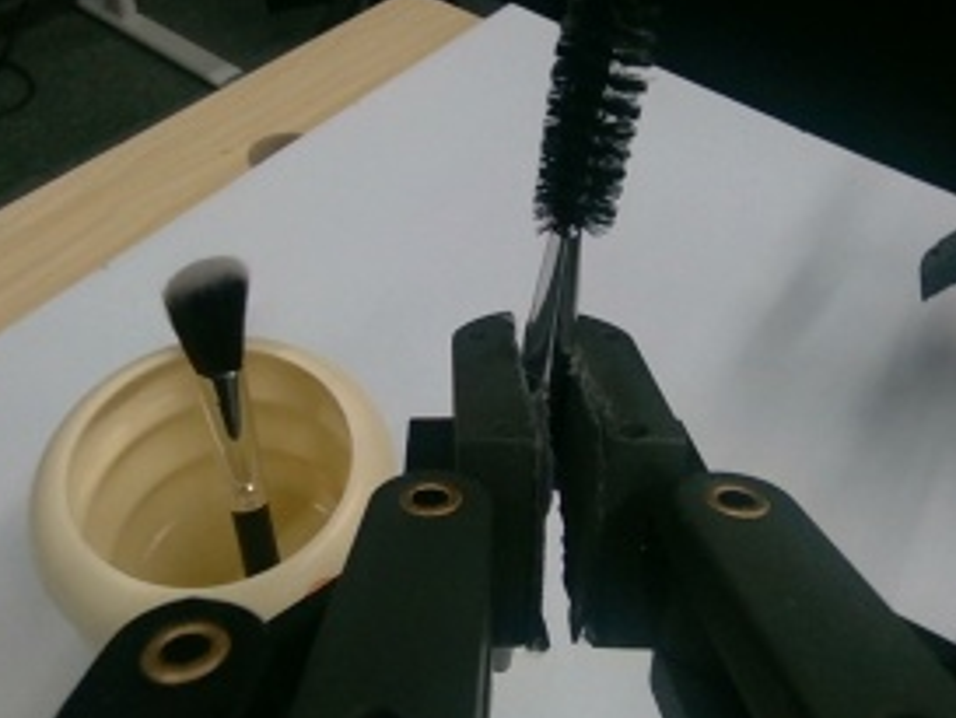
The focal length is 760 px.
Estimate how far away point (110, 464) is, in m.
0.243
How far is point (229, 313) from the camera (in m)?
0.220
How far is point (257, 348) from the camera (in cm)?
24.1
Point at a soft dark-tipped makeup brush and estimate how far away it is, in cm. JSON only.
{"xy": [208, 285], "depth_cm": 21.8}
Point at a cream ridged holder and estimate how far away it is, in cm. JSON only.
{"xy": [131, 523], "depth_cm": 26.4}
